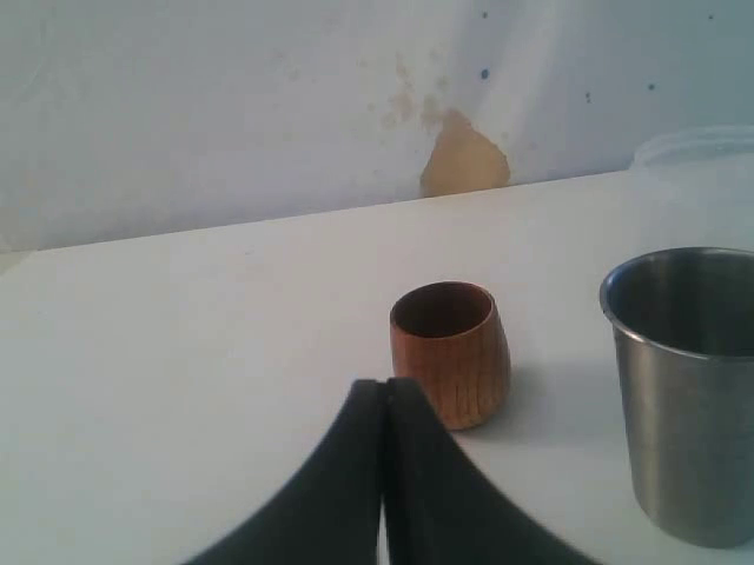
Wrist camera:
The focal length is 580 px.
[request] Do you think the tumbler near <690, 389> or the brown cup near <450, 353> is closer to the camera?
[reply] tumbler
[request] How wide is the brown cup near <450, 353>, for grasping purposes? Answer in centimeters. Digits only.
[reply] 6.9
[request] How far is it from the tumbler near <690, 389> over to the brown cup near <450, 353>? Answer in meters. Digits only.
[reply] 0.127
